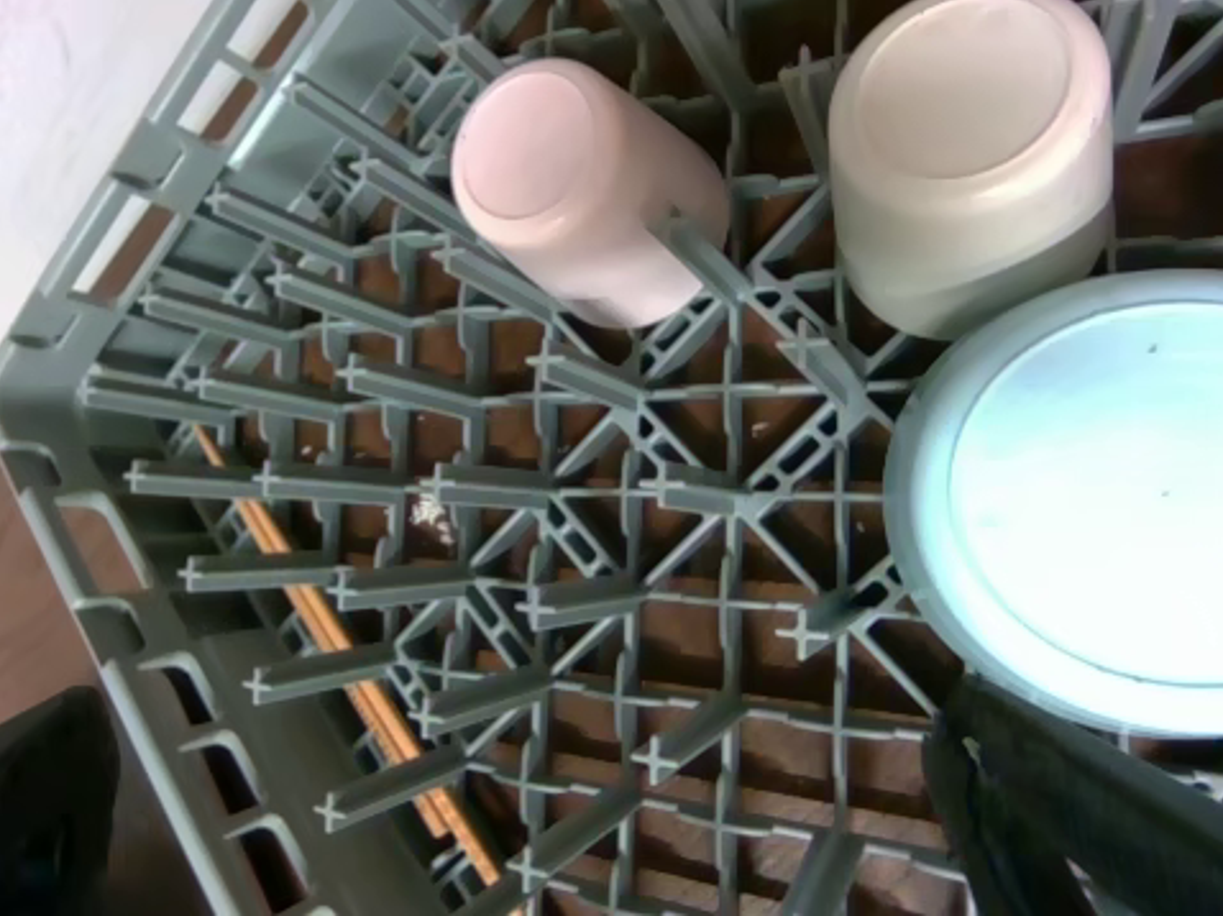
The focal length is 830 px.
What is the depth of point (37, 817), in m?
0.082
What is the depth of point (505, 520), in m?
0.347
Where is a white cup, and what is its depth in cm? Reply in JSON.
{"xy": [576, 165], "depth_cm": 23.5}
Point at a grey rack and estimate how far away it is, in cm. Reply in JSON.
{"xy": [684, 543], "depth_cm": 30.4}
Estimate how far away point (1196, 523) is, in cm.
17.0
